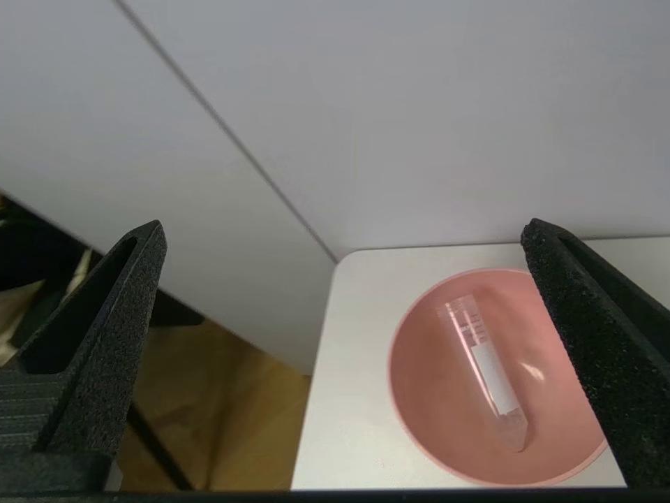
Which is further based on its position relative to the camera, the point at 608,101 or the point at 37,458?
the point at 608,101

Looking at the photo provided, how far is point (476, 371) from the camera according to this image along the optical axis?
1.134 feet

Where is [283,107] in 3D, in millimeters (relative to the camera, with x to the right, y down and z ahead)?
(-38, -103, 320)

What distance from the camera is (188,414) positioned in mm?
1399

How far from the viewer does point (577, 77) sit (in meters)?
0.259

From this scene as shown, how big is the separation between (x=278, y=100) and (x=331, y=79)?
4.5cm

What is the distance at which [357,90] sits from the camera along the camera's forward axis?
0.295 meters

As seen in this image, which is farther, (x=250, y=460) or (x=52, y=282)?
(x=250, y=460)

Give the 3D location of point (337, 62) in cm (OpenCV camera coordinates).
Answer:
(0.1, -11.7, 27.8)

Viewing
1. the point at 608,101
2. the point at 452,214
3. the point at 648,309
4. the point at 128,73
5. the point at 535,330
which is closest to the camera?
the point at 648,309

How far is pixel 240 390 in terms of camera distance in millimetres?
1367

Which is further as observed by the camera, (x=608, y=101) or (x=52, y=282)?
(x=52, y=282)

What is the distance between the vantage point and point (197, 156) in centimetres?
39.0

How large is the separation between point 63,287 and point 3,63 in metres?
0.596

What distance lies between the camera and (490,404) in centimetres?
33.7

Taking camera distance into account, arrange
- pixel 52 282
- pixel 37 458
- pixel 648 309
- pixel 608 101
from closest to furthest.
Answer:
1. pixel 37 458
2. pixel 648 309
3. pixel 608 101
4. pixel 52 282

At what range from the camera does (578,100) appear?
273 mm

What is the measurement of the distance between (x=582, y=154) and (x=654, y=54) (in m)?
0.081

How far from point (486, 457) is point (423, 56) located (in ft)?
0.901

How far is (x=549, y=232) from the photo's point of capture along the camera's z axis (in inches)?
4.32

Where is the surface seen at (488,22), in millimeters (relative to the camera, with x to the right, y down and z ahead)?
(81, -121, 240)

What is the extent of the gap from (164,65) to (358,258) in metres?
0.272

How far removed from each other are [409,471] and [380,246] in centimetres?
21.4
